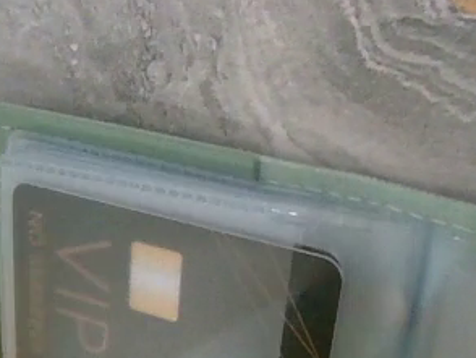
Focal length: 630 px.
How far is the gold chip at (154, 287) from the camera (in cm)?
11.1
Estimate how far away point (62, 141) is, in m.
0.11
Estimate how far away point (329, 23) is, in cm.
8.4
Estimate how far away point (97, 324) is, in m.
0.11
